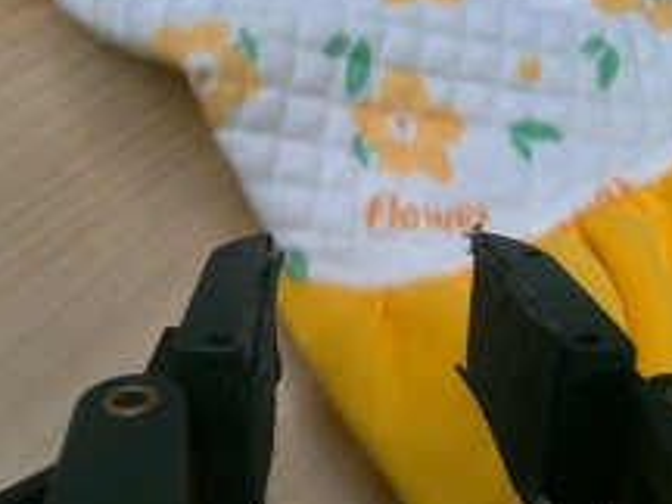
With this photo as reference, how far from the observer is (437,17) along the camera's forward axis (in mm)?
173

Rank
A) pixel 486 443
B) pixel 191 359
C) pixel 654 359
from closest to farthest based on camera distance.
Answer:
pixel 191 359
pixel 486 443
pixel 654 359

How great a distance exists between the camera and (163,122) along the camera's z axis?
0.184 m

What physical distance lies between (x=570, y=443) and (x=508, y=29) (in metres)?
0.132

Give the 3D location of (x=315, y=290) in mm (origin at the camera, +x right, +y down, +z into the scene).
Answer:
(-5, 9, 150)

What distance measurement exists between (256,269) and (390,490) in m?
0.075

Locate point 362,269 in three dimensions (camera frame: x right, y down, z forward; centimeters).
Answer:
(0.6, 0.4, 15.4)

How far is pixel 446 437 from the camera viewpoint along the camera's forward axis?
13.3cm

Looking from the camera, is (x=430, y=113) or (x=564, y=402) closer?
(x=564, y=402)

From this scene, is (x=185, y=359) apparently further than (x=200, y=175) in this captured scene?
No

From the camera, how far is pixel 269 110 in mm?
160

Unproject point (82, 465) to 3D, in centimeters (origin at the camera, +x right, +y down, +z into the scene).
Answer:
(-2.3, 1.9, 5.9)

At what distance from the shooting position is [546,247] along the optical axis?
167 millimetres

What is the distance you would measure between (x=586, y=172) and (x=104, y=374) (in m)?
0.129

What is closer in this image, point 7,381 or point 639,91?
point 7,381

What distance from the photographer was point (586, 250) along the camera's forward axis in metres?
0.167

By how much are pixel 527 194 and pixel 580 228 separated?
0.016 metres

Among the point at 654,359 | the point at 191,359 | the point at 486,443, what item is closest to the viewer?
the point at 191,359

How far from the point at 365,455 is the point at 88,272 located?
78 millimetres

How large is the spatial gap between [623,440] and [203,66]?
123 mm

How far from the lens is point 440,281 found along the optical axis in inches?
6.02

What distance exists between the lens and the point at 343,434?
5.90 inches

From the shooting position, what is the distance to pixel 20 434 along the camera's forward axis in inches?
5.58
